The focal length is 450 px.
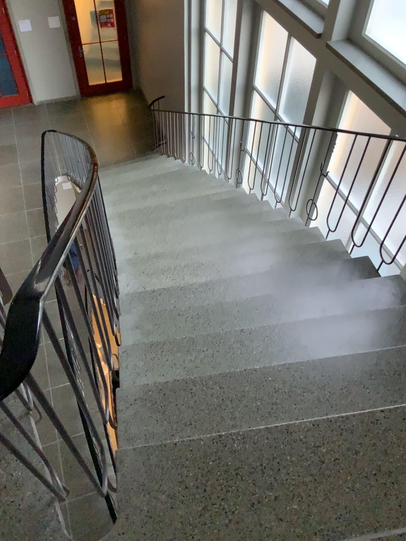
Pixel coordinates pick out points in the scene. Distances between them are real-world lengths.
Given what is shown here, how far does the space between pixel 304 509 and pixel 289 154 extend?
352 cm

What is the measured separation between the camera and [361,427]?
4.88 feet

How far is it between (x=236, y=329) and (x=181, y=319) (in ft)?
1.08

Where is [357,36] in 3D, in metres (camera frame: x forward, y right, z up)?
(3.23, 1.12, 1.65)

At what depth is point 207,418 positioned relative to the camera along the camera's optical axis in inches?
65.0

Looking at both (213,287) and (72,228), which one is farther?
(213,287)

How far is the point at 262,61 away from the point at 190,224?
6.33 ft

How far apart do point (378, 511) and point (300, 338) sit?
883mm

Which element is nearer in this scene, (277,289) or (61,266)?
(61,266)

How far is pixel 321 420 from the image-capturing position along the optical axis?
1.51m

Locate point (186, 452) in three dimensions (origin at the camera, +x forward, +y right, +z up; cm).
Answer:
(141, -5, -59)

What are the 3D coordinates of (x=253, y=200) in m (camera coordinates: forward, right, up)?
(4.68, 0.54, 0.67)

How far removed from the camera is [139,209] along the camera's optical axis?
189 inches

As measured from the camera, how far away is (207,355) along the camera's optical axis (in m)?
2.03

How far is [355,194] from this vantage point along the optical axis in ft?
11.7

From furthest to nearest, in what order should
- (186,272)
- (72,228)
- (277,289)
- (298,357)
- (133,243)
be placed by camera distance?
(133,243) → (186,272) → (277,289) → (298,357) → (72,228)

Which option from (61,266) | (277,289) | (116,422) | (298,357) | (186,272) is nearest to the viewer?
(61,266)

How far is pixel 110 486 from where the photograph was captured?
4.06ft

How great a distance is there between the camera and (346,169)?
3805mm

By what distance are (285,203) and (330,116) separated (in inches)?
34.8

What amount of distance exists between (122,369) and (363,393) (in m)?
1.02

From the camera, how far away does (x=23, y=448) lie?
108 centimetres

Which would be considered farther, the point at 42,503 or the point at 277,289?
the point at 277,289
